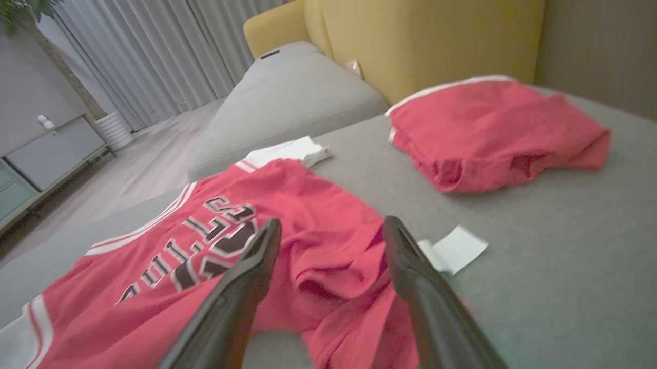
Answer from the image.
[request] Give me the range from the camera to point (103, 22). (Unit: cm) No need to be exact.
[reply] Maybe 280cm.
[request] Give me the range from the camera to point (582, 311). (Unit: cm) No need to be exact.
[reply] Maybe 13cm.
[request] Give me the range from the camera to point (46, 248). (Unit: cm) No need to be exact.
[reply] Maybe 42cm.
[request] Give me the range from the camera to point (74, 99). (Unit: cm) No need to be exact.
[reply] Maybe 266cm.
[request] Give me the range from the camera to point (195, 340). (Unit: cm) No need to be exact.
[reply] Maybe 6cm.
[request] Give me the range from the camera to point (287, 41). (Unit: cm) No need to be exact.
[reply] Maybe 248cm.
